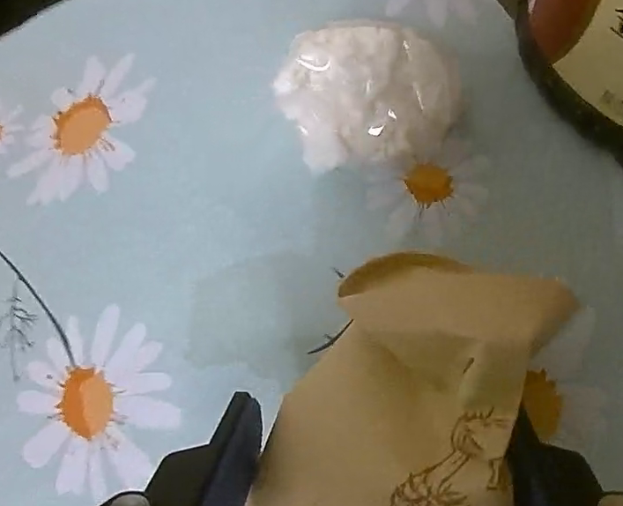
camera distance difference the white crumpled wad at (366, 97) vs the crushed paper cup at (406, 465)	4.3 centimeters
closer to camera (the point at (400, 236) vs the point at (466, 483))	the point at (466, 483)
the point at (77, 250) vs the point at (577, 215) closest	the point at (577, 215)
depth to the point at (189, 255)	16.9 centimeters
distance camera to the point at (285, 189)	17.1 centimeters
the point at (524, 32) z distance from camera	16.7 centimeters
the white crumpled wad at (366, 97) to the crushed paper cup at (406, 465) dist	9.1 centimeters
